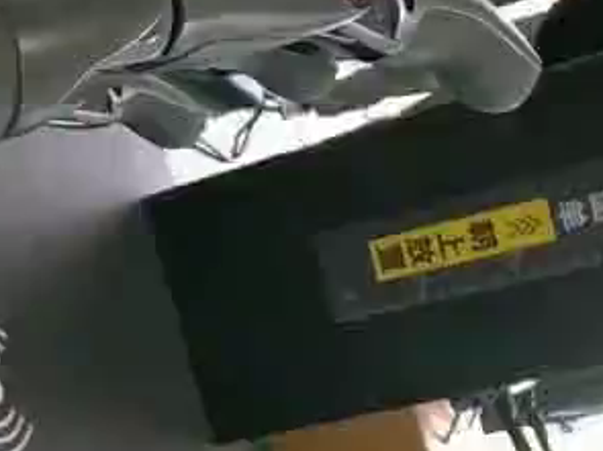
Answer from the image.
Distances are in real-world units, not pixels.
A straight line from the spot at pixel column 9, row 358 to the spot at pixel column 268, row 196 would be 16.2cm long.
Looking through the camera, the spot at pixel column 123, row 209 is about 46.6cm away.
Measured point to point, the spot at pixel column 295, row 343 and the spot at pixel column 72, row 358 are 11.7cm apart.
